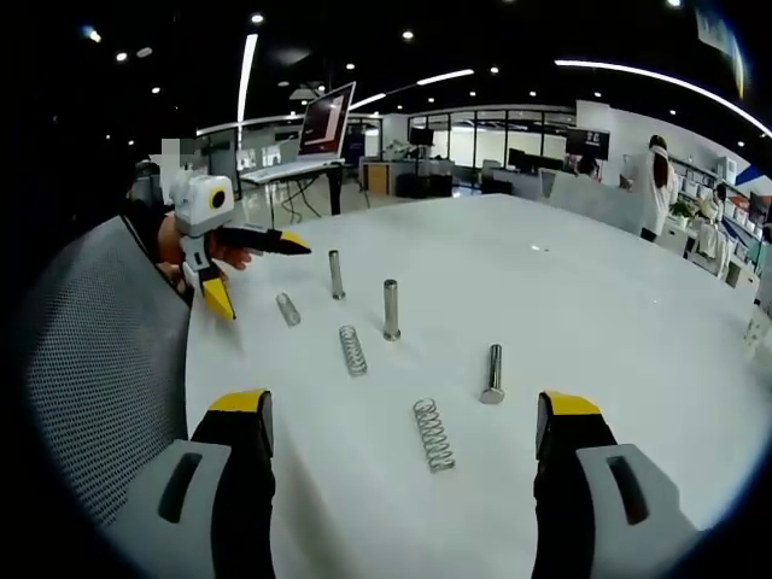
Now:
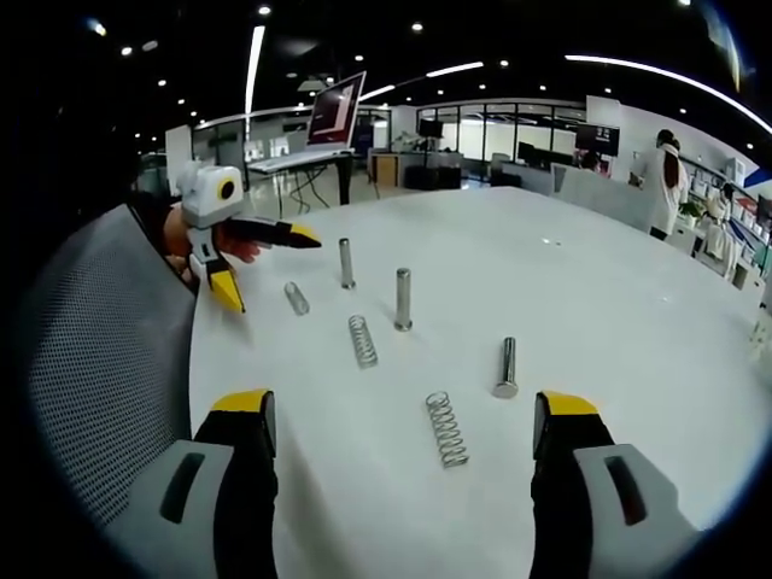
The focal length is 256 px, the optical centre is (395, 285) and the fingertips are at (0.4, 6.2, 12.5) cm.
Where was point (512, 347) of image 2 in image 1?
[498, 354]
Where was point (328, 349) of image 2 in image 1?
[320, 358]
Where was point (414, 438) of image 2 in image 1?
[404, 443]
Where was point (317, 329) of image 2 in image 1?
[309, 339]
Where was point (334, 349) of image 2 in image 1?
[325, 358]
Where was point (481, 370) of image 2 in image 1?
[469, 377]
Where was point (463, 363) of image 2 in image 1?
[450, 370]
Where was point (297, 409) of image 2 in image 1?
[293, 416]
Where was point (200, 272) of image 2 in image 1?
[193, 279]
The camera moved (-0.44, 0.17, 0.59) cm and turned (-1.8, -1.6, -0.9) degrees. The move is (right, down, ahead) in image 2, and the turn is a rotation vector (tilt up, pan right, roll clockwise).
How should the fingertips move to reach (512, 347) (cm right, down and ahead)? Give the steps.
Match in image 1: (498, 354)
Lens distortion: small
Corrected for the turn = (498, 354) rotated by (1.8, 1.6, 0.9) degrees = (504, 348)
Parallax in x = 504 - 512 = -8 px, too small to triangulate
Depth by eye ~ 19.6 cm
Right of the camera ~ 9.8 cm
Down from the camera ~ 5.3 cm
Offset = (right, down, depth) - fingertips = (9.8, 5.3, 19.6) - (0.4, 6.2, 12.5) = (9.4, -0.9, 7.1) cm
Is that point where the fingertips would close? no
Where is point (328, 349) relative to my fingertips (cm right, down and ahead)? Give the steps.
Match in image 1: (320, 358)
Lens distortion: small
Corrected for the turn = (320, 358) rotated by (1.8, 1.6, 0.9) degrees = (327, 348)
Parallax in x = 327 - 328 = -1 px, too small to triangulate
Depth by eye ~ 21.4 cm
Right of the camera ~ -5.9 cm
Down from the camera ~ 5.6 cm
Offset = (right, down, depth) - fingertips = (-5.9, 5.6, 21.4) - (0.4, 6.2, 12.5) = (-6.3, -0.6, 8.9) cm
Is that point where the fingertips would close? no
